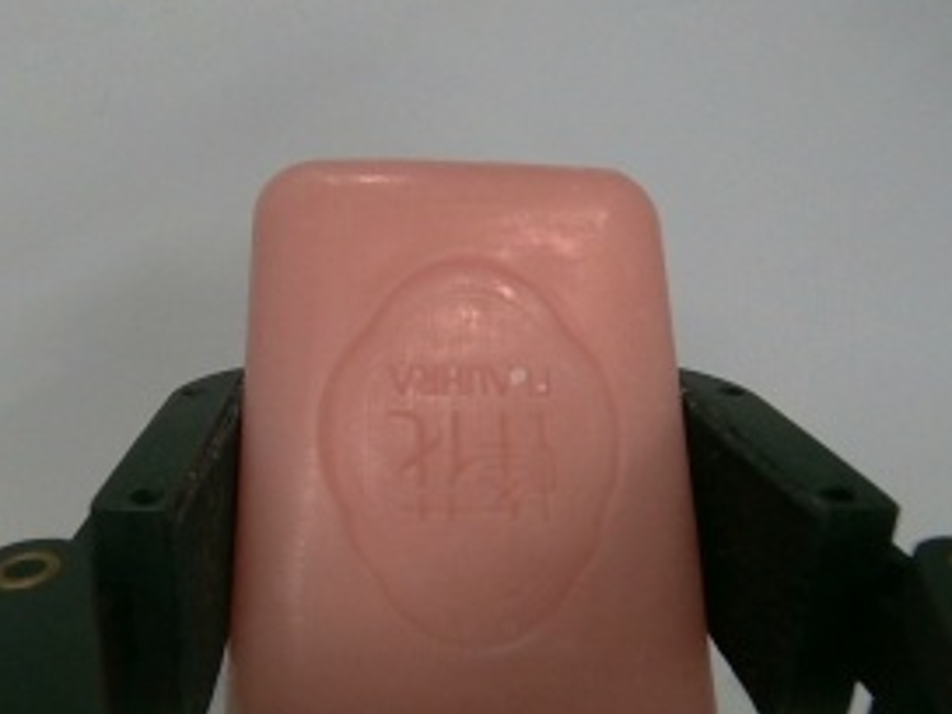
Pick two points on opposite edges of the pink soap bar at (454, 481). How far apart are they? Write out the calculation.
Physical size ≈ 4.9 cm
Opposite edges: (243, 481), (687, 481)
Apparent size = 687 - 243 = 444 px
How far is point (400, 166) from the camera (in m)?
0.090
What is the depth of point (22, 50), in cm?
20.2
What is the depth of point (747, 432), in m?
0.080
